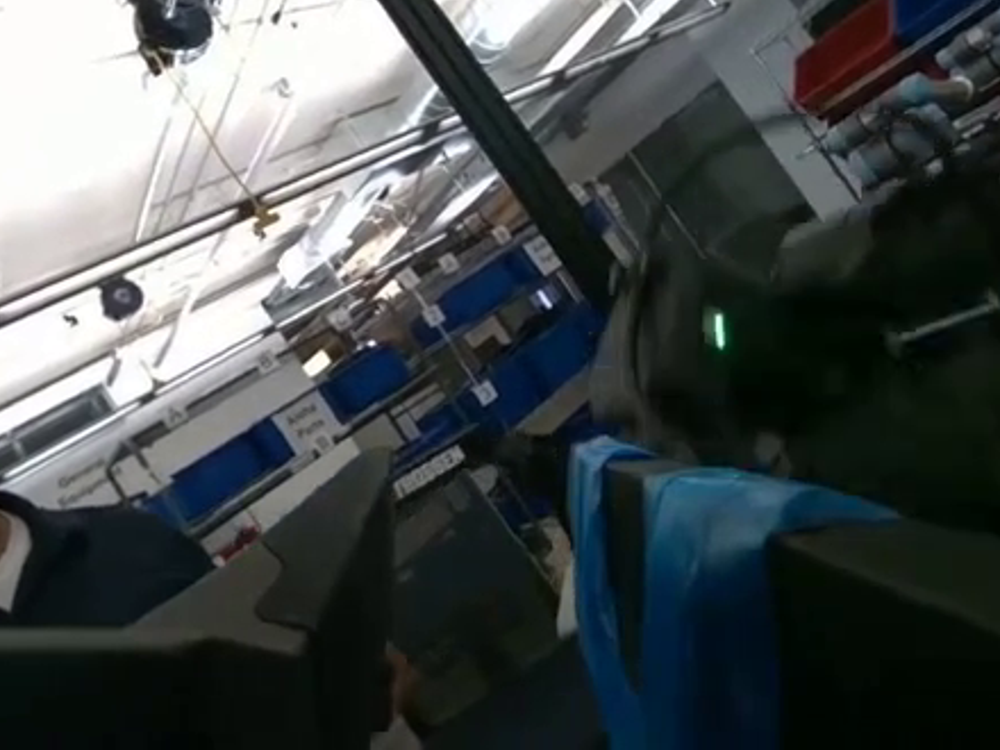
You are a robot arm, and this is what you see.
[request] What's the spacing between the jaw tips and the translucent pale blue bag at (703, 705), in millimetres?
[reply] 50
